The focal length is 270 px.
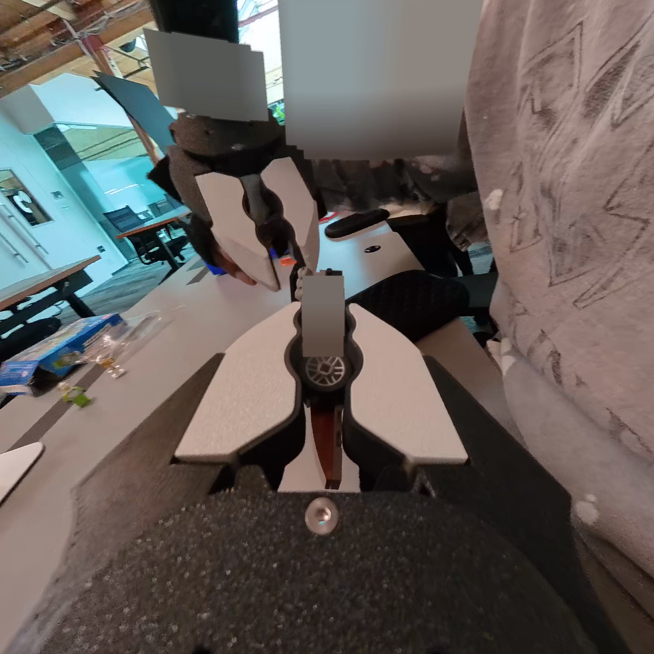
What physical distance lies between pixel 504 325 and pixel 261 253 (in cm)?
19.8

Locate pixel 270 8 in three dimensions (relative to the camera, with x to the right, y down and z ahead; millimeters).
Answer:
(-879, -4963, 4278)

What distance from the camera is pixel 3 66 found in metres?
3.952

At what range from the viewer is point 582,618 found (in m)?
0.042

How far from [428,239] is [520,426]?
83.3cm

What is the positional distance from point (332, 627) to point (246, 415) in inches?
1.75

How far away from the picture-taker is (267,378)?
84 mm

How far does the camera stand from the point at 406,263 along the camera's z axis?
0.465m

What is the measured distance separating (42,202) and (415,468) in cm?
682.8

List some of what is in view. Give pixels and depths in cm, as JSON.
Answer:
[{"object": "blue lego box", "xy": [70, 350], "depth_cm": 51.8}]

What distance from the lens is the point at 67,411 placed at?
40.7 cm

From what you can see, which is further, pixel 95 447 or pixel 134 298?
pixel 134 298

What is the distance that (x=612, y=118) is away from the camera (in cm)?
11.1

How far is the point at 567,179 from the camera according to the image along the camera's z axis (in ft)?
0.437

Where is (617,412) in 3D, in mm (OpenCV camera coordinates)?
(126, 37, 119)

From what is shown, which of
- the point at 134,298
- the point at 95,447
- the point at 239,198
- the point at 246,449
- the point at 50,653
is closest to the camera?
the point at 50,653

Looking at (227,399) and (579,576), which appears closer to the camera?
(579,576)

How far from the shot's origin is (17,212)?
13.594 feet
